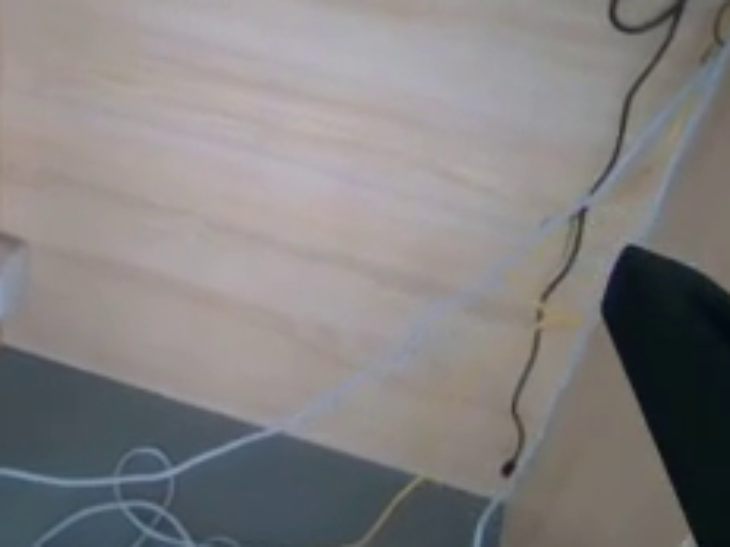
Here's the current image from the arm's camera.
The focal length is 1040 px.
**Question:** Measure how far the surface at (668, 162) and the surface at (431, 390) are from each other. Tell me briefly.
**Answer:** It's about 0.41 m.

**Question:** Compared with the surface at (494, 463), is the surface at (380, 194) farther from the camera?
**Answer:** No.

**Question:** Tell me: the surface at (668, 162) or the surface at (115, 409), which is nearer the camera? Tell me briefly.
**Answer:** Should be the surface at (668, 162).

